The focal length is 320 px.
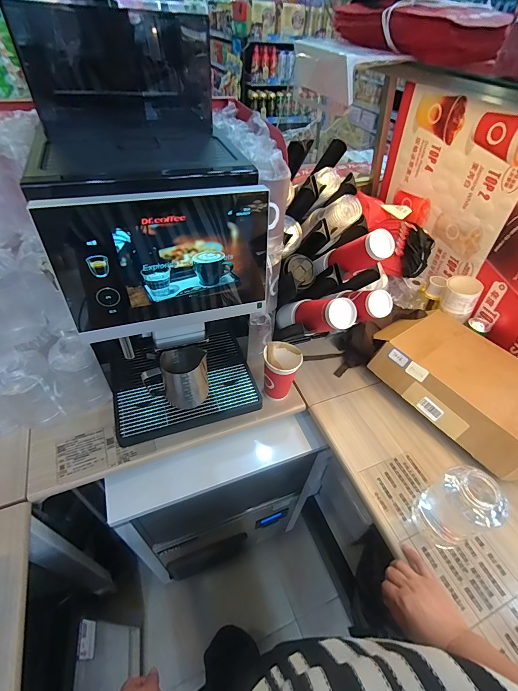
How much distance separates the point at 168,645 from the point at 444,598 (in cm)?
103.5

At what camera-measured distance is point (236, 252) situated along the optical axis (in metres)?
0.44

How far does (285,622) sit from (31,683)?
0.87 meters

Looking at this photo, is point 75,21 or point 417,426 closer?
point 417,426

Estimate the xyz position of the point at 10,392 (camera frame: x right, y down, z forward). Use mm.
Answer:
(-463, 88, 606)

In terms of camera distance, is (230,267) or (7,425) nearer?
(230,267)

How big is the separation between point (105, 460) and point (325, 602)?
1050mm

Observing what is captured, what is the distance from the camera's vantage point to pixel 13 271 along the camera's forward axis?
23.86 inches

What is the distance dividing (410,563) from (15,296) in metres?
0.88

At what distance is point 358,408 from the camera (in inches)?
31.00

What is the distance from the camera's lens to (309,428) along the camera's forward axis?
80.5 centimetres

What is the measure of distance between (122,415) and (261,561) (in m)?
0.96

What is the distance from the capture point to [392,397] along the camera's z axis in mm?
805

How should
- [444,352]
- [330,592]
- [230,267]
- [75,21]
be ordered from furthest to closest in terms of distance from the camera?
1. [330,592]
2. [75,21]
3. [444,352]
4. [230,267]

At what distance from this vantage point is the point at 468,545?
59.7 centimetres

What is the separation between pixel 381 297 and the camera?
702mm

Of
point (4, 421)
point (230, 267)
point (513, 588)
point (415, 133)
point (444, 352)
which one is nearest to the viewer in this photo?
point (230, 267)

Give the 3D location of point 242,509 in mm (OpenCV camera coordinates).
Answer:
(-58, 572, 1137)

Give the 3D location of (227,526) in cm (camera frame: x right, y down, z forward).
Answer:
(-10.5, 61.2, 109.6)

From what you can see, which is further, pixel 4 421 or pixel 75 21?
pixel 75 21

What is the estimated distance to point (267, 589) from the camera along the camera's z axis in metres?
1.22

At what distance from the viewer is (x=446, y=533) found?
0.58 m

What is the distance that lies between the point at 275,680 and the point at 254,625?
3.368 feet
